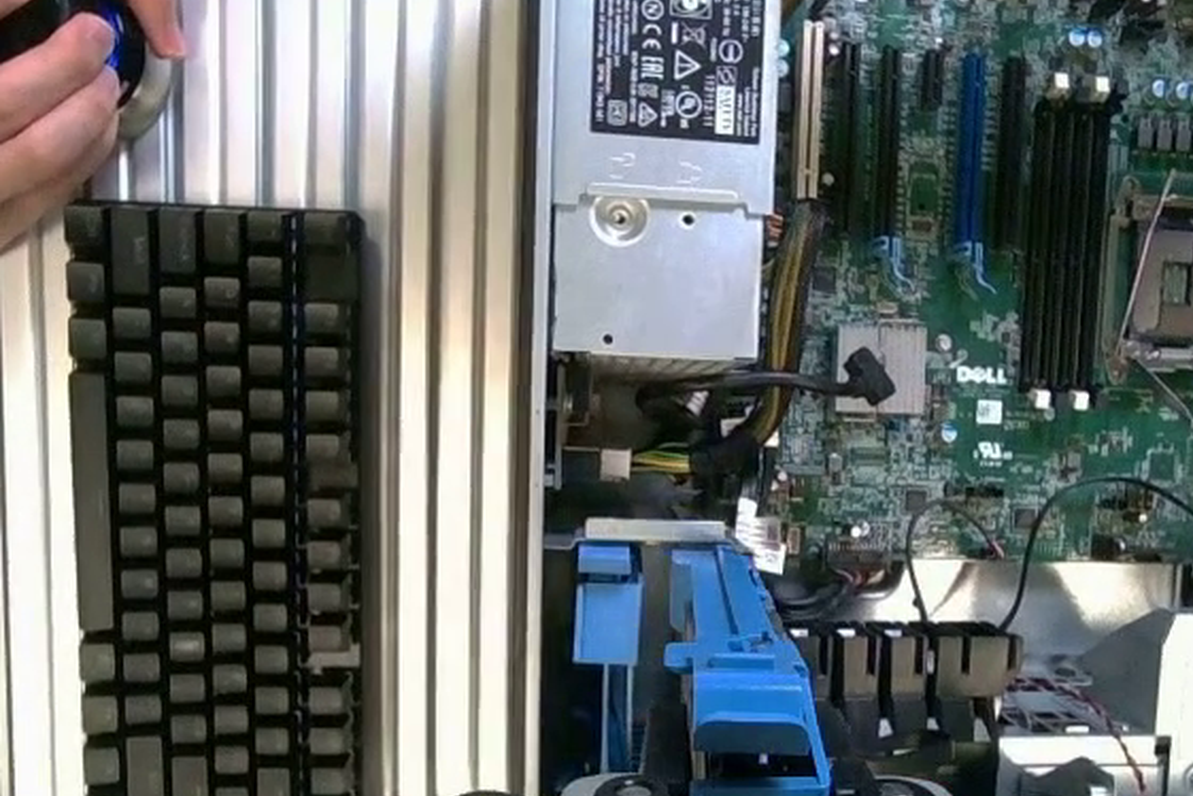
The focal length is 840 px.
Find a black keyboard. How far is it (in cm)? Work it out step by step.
Pixel: (215, 326)
Edge pixels: (79, 592), (358, 592)
Apparent span = 358 - 79 = 279 px
Physical span ~ 12.0 cm
Depth = focal length * physical span / apparent span = 840 * 12.0 / 279 = 36.1 cm
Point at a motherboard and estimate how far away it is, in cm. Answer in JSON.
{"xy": [1043, 158], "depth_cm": 40.8}
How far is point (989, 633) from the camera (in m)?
0.358
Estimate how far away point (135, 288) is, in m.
0.359
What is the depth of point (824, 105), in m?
0.392
